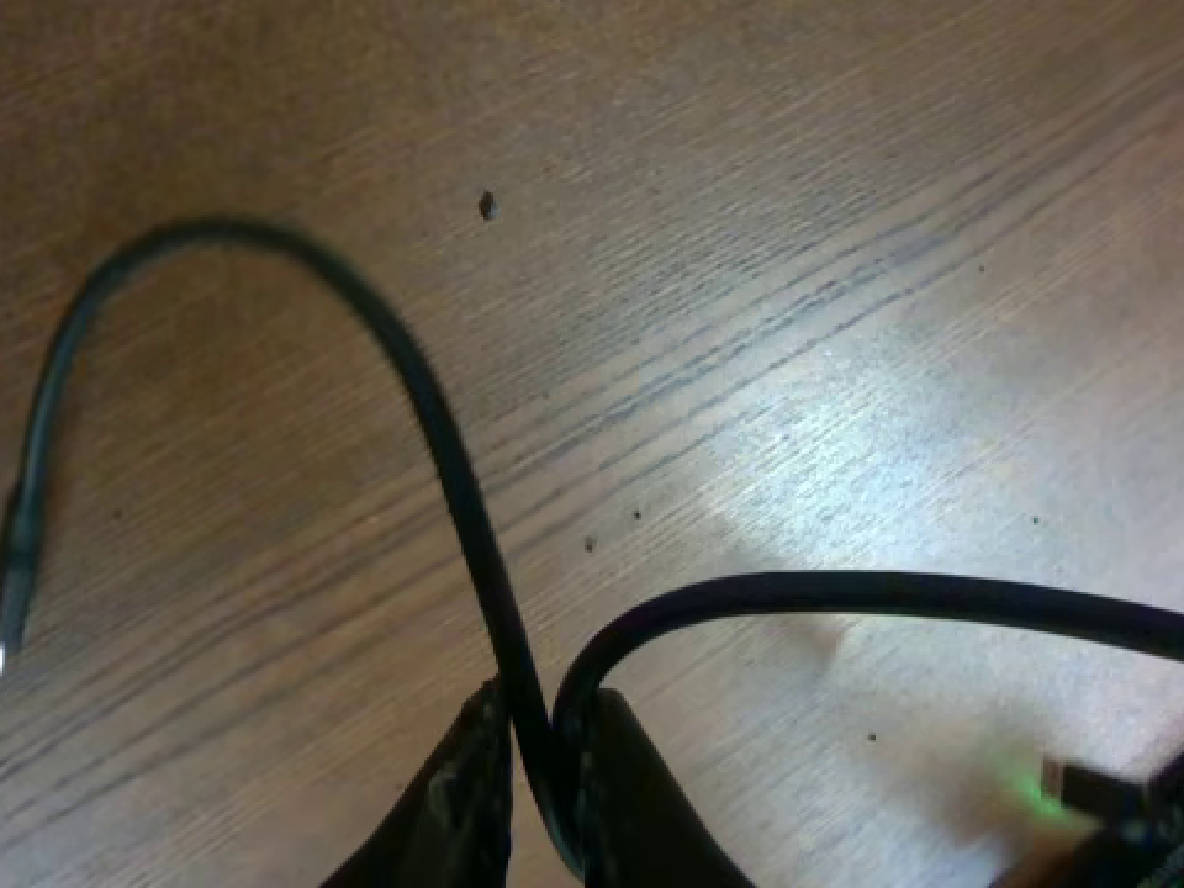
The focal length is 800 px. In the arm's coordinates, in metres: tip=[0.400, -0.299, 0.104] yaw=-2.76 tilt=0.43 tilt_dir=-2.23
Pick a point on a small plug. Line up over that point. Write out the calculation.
Small plug: pixel (13, 575)
Where the gripper would land: (389, 479)
Gap right in the image ≈ -0.081 m
Gap up in the image ≈ -0.013 m
Image right, in the arm's axes = (cos(yaw), sin(yaw)) = (cos(-2.76), sin(-2.76)) = (-0.928, -0.372)
Image up, in the arm's axes = (-sin(yaw), cos(yaw)) = (0.372, -0.928)
Move = gap right · image right + gap up · image up = -0.081 · (-0.928, -0.372) + (-0.013) · (0.372, -0.928) = (0.070, 0.042) m
Target = tip + move = (0.400, -0.299) + (0.070, 0.042) = (0.470, -0.257) m
Length of the move = √(0.070² + 0.042²) = 0.082 m
Lined up to begin with (within 0.02 m)? 0.082 ≥ 0.02, so no
